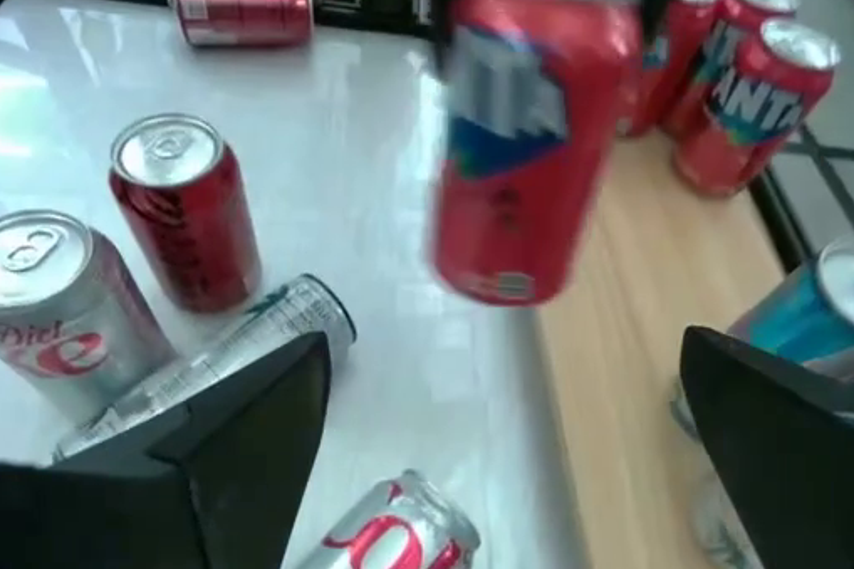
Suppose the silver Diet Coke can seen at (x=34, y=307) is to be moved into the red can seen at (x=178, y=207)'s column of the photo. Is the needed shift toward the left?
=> no
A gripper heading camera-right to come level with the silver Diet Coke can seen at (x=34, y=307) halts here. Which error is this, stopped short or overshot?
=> overshot
